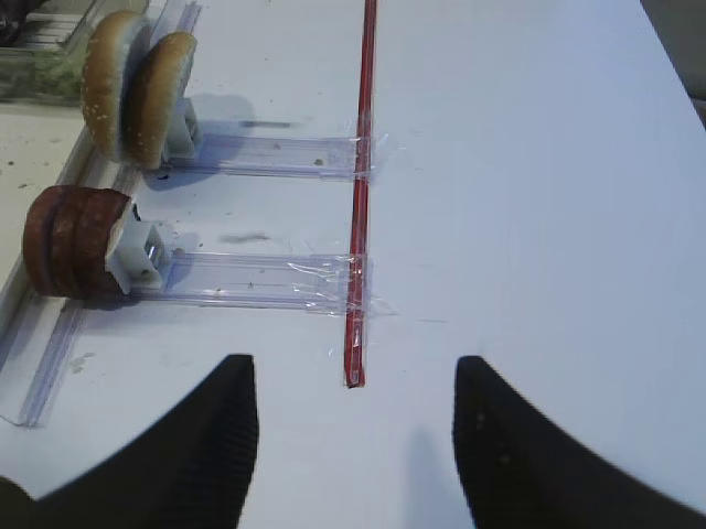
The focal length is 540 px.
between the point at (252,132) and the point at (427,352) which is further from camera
The point at (252,132).
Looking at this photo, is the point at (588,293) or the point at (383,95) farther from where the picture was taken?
The point at (383,95).
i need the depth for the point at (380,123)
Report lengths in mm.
425 mm.
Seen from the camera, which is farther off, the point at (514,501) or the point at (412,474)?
The point at (412,474).
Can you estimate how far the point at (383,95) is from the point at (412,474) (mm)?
297 mm.
